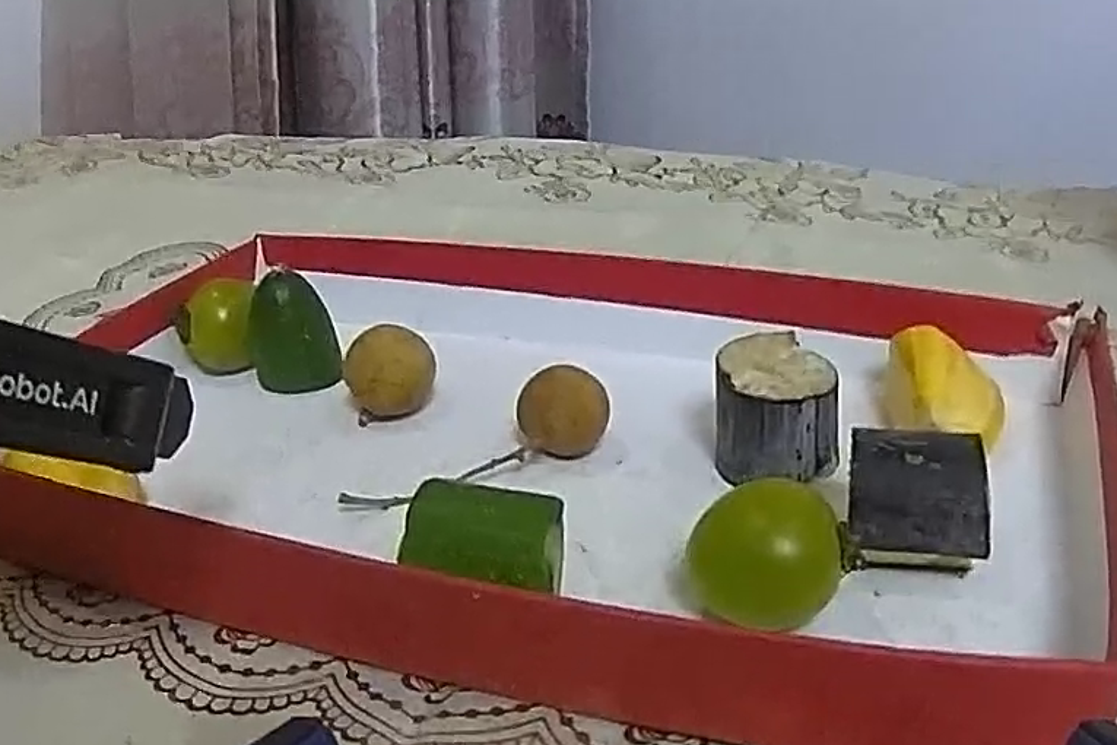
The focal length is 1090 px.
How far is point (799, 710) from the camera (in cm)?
20.5
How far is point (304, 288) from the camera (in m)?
0.348
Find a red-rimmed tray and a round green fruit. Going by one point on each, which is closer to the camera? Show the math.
Red-rimmed tray: pixel (924, 674), depth ~ 19.2 cm
Round green fruit: pixel (762, 555), depth ~ 24.0 cm
Compare the depths: 19.2 < 24.0
Closer: red-rimmed tray
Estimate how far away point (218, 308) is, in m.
0.356
